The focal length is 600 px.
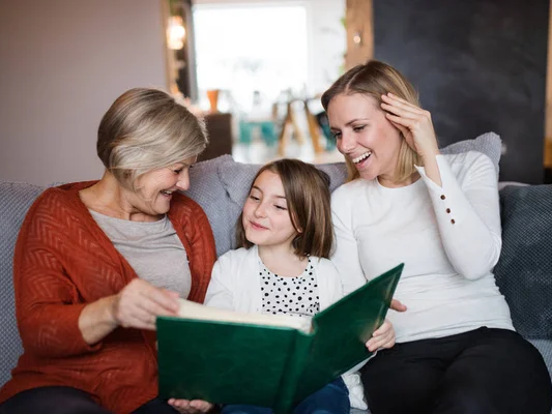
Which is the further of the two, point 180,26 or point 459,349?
point 180,26

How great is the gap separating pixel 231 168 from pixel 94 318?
32.4 inches

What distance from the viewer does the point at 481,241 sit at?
149cm

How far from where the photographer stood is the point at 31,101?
470cm

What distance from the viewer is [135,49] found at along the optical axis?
192 inches

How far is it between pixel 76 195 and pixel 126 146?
198 millimetres

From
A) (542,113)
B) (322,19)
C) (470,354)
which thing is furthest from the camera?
(322,19)

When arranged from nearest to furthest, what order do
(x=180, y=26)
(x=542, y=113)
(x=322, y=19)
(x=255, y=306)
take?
(x=255, y=306) → (x=542, y=113) → (x=180, y=26) → (x=322, y=19)

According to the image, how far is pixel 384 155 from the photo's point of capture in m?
1.66

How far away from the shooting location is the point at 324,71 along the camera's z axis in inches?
508

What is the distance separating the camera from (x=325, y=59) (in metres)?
12.9

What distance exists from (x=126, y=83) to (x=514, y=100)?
2.97 m

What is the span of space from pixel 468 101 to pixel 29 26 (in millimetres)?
3303

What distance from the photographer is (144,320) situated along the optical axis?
3.60 feet

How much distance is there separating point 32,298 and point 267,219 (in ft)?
2.12

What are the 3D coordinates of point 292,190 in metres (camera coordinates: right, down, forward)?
(0.05, -0.04, 1.67)

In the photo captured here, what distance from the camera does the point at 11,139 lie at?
470 centimetres

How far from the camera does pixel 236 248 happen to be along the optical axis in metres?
1.81

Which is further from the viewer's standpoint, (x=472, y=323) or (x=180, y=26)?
(x=180, y=26)

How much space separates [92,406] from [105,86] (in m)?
4.02

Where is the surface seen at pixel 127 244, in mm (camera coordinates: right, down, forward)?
(-376, 96, 1525)

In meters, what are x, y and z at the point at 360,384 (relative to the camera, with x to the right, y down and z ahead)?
(0.22, 0.47, 1.58)

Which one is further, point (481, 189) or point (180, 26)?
point (180, 26)
